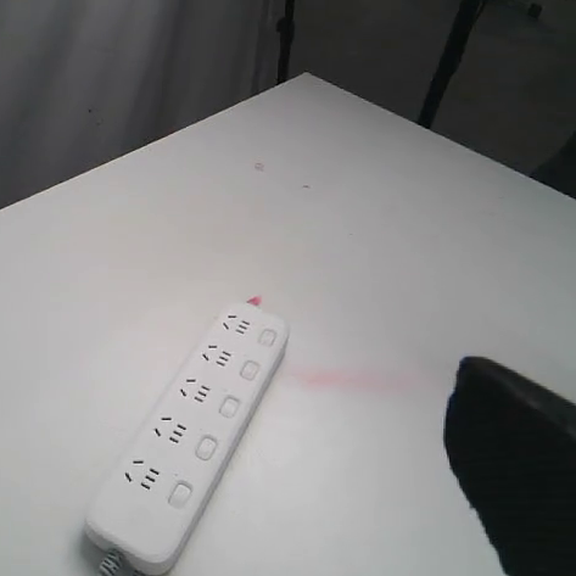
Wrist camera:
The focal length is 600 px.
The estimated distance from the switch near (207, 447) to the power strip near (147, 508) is 67 mm.
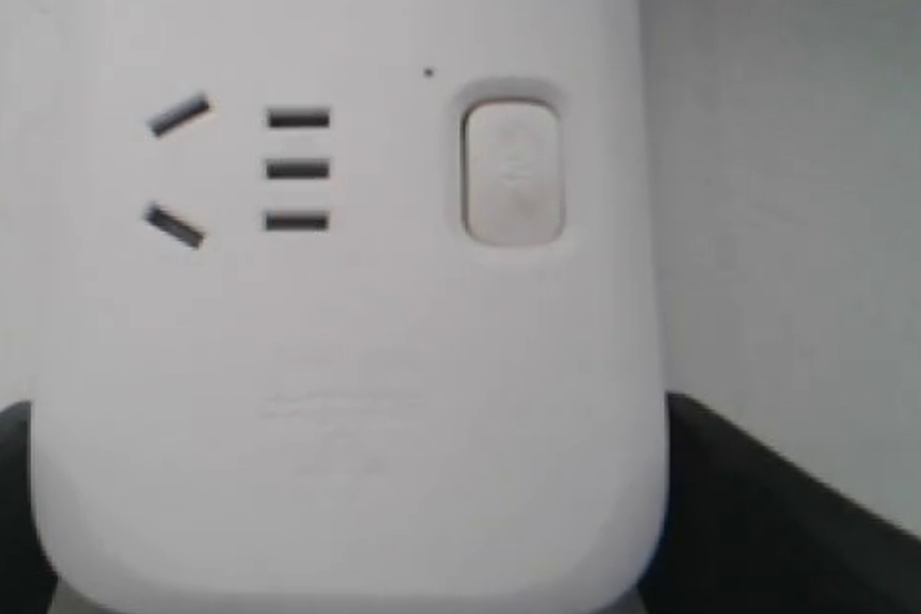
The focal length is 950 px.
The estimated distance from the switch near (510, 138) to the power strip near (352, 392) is 35 mm.
